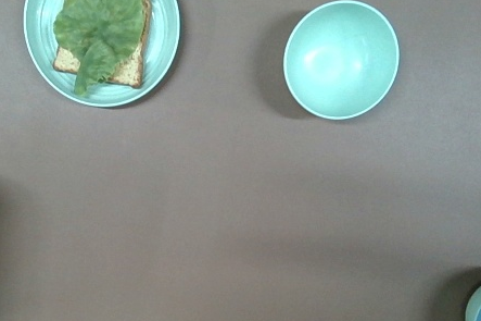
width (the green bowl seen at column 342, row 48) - 5.2 inches
